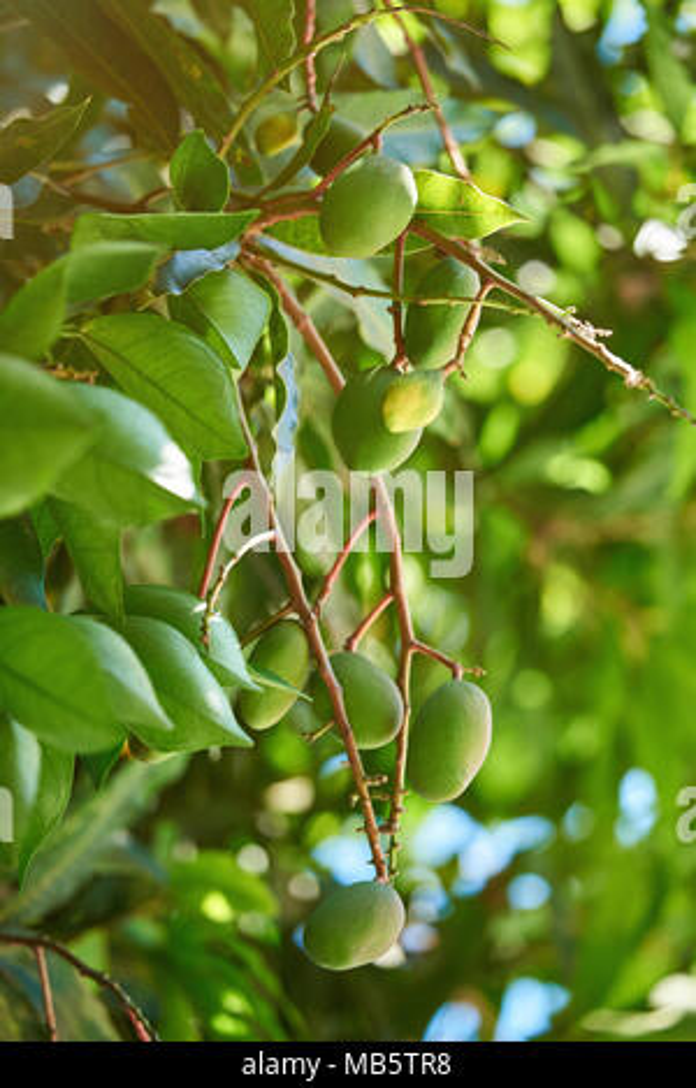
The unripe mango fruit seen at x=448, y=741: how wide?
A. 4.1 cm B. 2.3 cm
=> A
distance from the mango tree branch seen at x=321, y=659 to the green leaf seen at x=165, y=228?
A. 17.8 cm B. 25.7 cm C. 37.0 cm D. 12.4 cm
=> B
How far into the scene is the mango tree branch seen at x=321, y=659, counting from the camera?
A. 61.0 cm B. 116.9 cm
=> B
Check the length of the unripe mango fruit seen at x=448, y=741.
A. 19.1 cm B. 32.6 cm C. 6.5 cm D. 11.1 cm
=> C
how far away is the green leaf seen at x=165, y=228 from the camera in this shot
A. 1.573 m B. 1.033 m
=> B
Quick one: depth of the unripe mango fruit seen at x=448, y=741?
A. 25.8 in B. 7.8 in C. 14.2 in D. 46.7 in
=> D
